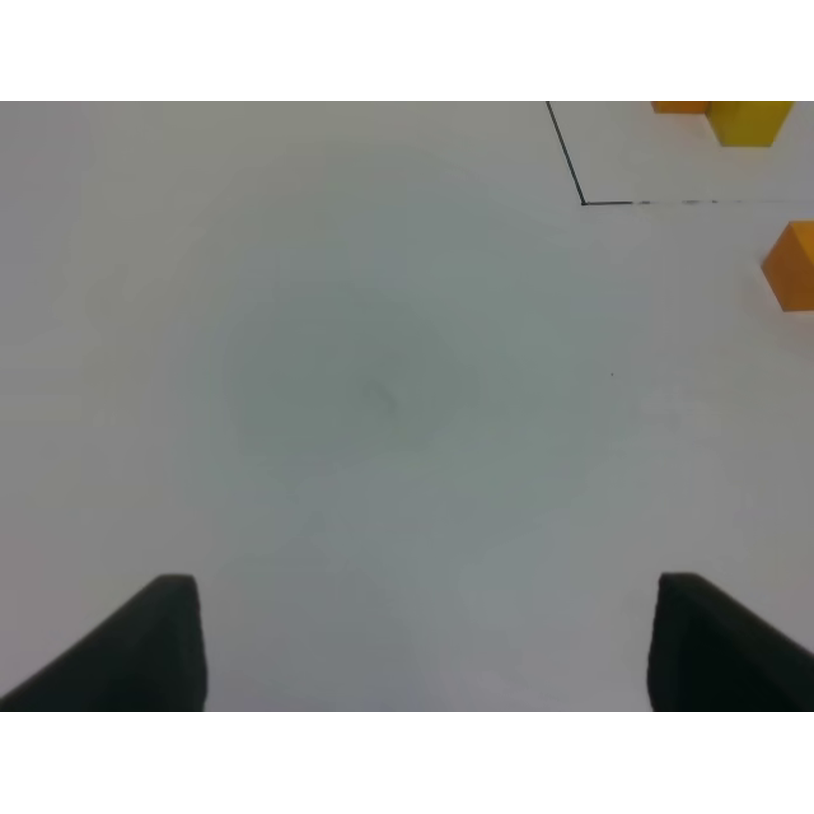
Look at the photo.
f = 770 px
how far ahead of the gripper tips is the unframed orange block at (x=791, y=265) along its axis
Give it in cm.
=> 36.0 cm
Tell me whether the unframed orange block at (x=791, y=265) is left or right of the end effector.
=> right
